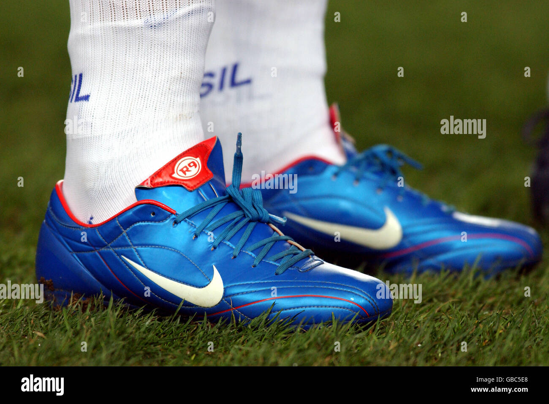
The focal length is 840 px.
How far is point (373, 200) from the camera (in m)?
0.868
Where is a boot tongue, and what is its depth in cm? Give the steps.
Position in the image: (188, 178)
Opposite edges: (138, 200), (221, 159)
Apparent size = √((221 - 138)² + (200 - 159)²) = 93 px
Actual size ≈ 7.6 cm
Depth = focal length · actual size / apparent size = 840 · 7.6 / 93 = 68.6 cm
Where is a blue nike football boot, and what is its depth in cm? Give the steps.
Position in the image: (198, 252)
Opposite edges: (42, 225), (387, 288)
Apparent size = √((387 - 42)² + (288 - 225)²) = 351 px
Actual size ≈ 28.8 cm
Depth = focal length · actual size / apparent size = 840 · 28.8 / 351 = 68.9 cm
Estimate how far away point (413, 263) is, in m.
0.871
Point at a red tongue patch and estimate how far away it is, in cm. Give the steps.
Position in the image: (185, 168)
Opposite edges: (137, 186), (217, 140)
Apparent size = √((217 - 137)² + (186 - 140)²) = 92 px
Actual size ≈ 7.6 cm
Depth = focal length · actual size / apparent size = 840 · 7.6 / 92 = 69.4 cm
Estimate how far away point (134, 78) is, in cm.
68.8
